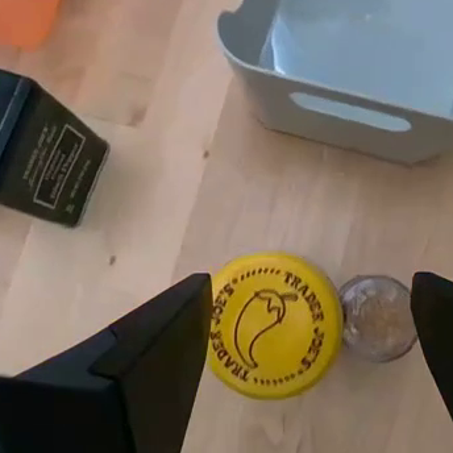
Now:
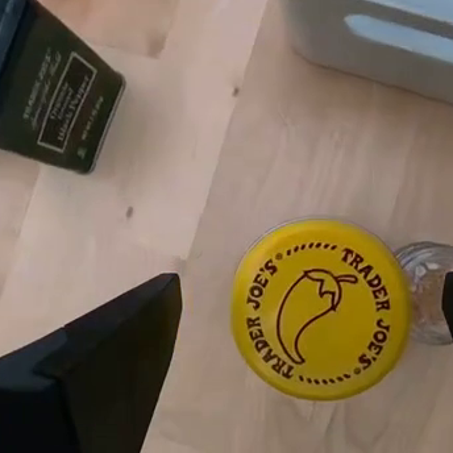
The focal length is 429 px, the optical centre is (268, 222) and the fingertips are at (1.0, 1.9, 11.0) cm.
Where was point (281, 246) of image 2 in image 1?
[236, 272]
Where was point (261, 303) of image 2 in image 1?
[221, 319]
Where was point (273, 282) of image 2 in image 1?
[230, 302]
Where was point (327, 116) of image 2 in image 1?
[284, 172]
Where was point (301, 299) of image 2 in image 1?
[253, 314]
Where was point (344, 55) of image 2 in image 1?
[294, 123]
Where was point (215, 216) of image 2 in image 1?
[190, 260]
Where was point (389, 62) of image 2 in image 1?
[330, 127]
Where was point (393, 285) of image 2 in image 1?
[325, 300]
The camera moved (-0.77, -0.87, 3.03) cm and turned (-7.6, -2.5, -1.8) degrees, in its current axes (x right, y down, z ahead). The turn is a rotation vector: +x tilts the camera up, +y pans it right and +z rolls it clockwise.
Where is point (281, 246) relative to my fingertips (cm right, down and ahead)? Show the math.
In image 1: (236, 272)
Lens distortion: small
Without the rotation = (236, 272) rotated by (7.6, 2.5, 1.8) degrees = (254, 214)
Shift in y = 214 - 246 = -32 px
Pixels from centre = 214 - 222 = -8 px
Depth = (focal length × move down - pixels from centre × move ahead) / shift = (429 × (-0.87) - (-8) × 3.03) / (-32) = (-373.23 - (-24.24)) / (-32) = -348.99 / (-32) = 10.9 cm
Right of the camera = (x - centre x) × depth / focal length = (281 - 268) × 10.9 / 429 = 0.3 cm
Down from the camera = (y - centre y) × depth / focal length = (246 - 222) × 10.9 / 429 = 0.6 cm
Offset = (right, down, depth) - fingertips = (0.3, 0.6, 10.9) - (1.0, 1.9, 11.0) = (-0.7, -1.3, -0.1) cm
If I closed now, would that point be between the fingertips? maybe
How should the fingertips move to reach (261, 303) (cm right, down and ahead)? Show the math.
In image 1: (221, 319)
Lens distortion: small
Without the rotation = (221, 319) rotated by (7.6, 2.5, 1.8) degrees = (239, 259)
Shift in y = 259 - 303 = -44 px
Pixels from centre = 259 - 222 = 37 px
Depth = (focal length × move down - pixels from centre × move ahead) / shift = (429 × (-0.87) - 37 × 3.03) / (-44) = (-373.23 - 112.11) / (-44) = -485.34 / (-44) = 11.0 cm
Right of the camera = (x - centre x) × depth / focal length = (261 - 268) × 11.0 / 429 = -0.2 cm
Down from the camera = (y - centre y) × depth / focal length = (303 - 222) × 11.0 / 429 = 2.1 cm
Offset = (right, down, depth) - fingertips = (-0.2, 2.1, 11.0) - (1.0, 1.9, 11.0) = (-1.2, 0.2, 0.0) cm
If I closed now, would that point be between the fingertips? yes
